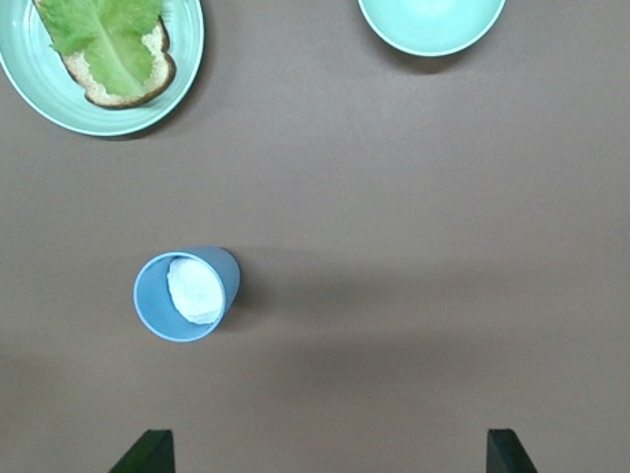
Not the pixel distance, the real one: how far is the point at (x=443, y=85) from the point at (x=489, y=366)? 29.5 centimetres
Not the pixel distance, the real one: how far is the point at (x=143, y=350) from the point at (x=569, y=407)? 46.3 centimetres
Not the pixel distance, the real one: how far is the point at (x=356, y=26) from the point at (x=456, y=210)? 20.5 centimetres
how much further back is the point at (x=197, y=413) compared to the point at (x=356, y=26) 7.8 centimetres
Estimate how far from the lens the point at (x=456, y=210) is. 52.8 centimetres
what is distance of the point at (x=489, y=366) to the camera 54.9 centimetres
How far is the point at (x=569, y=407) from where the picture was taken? 54.8 centimetres
